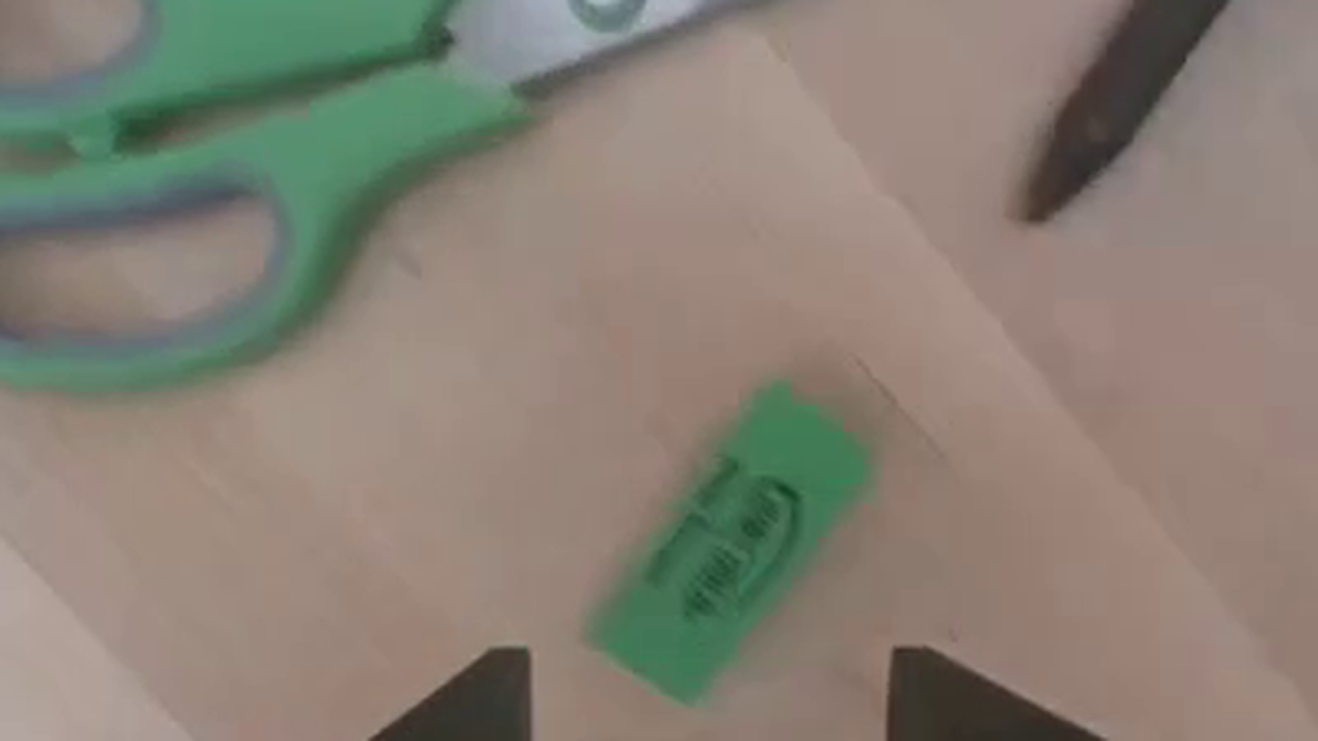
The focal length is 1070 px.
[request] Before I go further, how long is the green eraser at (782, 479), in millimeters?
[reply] 48 mm.
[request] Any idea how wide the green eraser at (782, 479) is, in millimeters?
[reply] 20 mm.
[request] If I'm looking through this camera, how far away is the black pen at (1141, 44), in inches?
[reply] 5.2 in.
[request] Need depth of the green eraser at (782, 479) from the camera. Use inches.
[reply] 6.0 in.
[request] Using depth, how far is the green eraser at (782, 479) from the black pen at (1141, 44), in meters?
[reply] 0.071 m.
